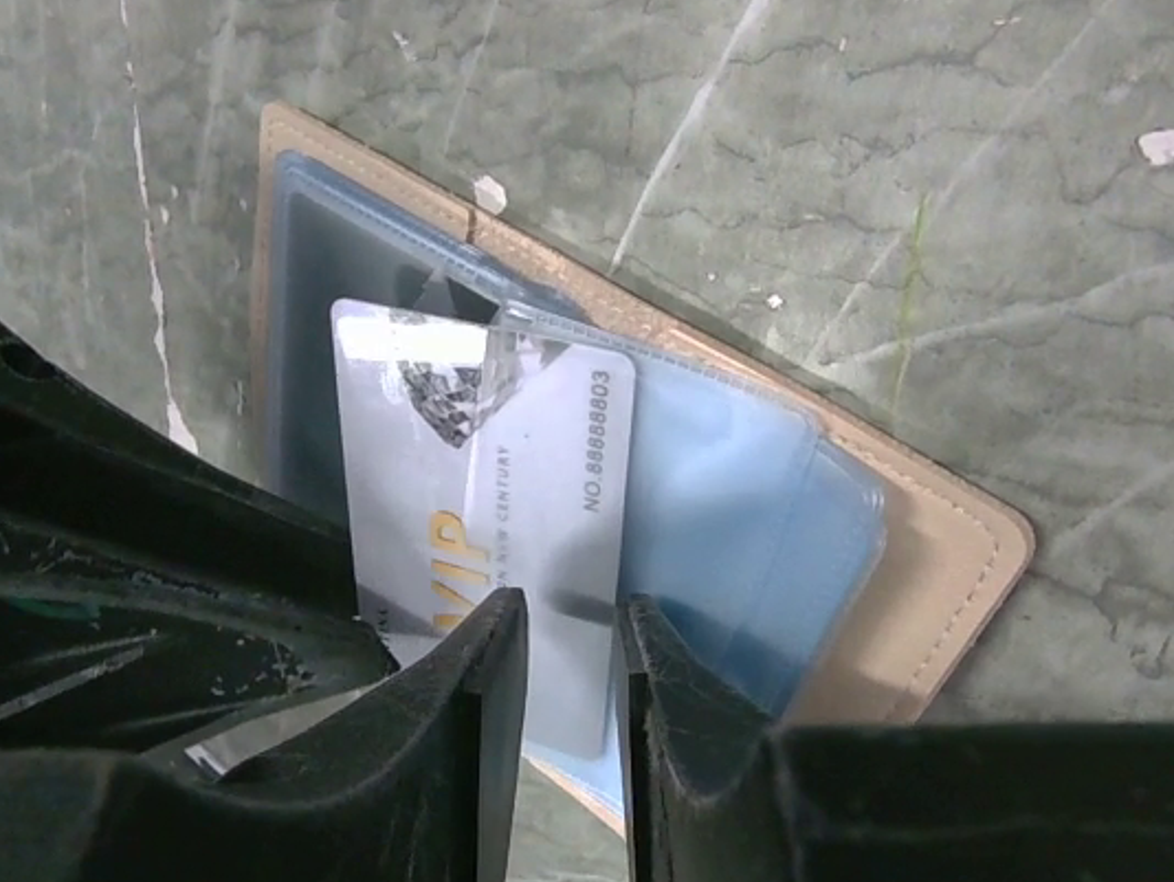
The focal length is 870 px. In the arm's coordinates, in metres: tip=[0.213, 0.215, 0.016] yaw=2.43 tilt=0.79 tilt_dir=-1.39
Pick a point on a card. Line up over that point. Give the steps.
Card: at (484, 476)
Spot straight below the gripper: (598, 595)
Offset right in the image: about -0.022 m
Offset up in the image: about 0.018 m
Image right, in the arm's axes = (cos(yaw), sin(yaw)) = (cos(2.43), sin(2.43)) = (-0.757, 0.653)
Image up, in the arm's axes = (-sin(yaw), cos(yaw)) = (-0.653, -0.757)
Move = offset right * image right + offset up * image up = -0.022 * (-0.757, 0.653) + 0.018 * (-0.653, -0.757) = (0.005, -0.028) m
Goal = tip + move = (0.213, 0.215) + (0.005, -0.028) = (0.218, 0.187) m
Length of the move = sqrt(0.005^2 + (-0.028)^2) = 0.028 m
Lined up already (within 0.02 m)? 0.028 >= 0.02, so no
